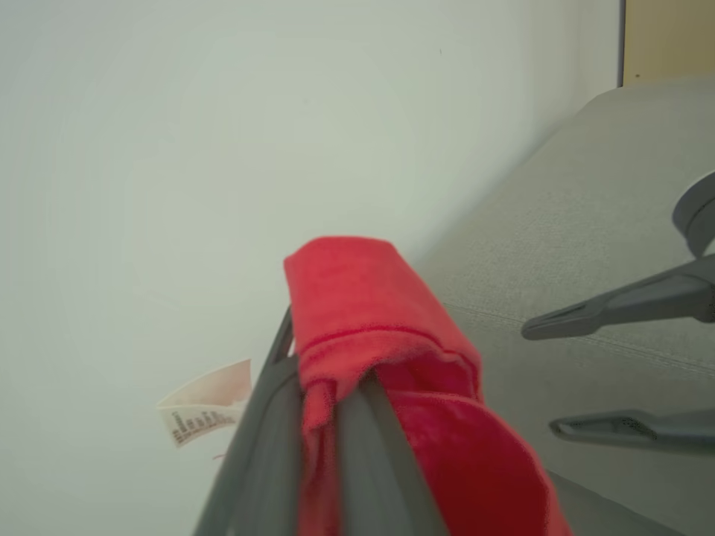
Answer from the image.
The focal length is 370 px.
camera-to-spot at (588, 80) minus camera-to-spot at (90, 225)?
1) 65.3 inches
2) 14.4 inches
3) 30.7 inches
3
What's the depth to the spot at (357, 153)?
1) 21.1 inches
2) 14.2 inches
1
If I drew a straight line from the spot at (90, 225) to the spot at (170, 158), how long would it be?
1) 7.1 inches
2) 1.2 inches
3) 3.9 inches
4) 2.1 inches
3
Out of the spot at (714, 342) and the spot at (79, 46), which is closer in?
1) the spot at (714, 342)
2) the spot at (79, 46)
2
